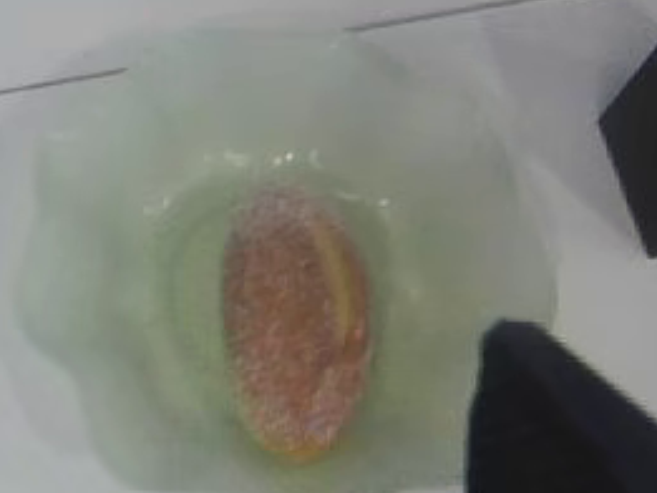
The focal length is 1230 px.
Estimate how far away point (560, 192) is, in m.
0.578
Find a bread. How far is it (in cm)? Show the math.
Location: (290, 265)
Opposite edges: (295, 189), (295, 461)
Size in pixels = 461 - 189 = 272 px
Physical size ≈ 11.0 cm
Depth = focal length × physical size / size in pixels = 1230 × 11.0 / 272 = 49.7 cm
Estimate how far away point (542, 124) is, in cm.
59.4
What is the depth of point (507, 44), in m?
0.613
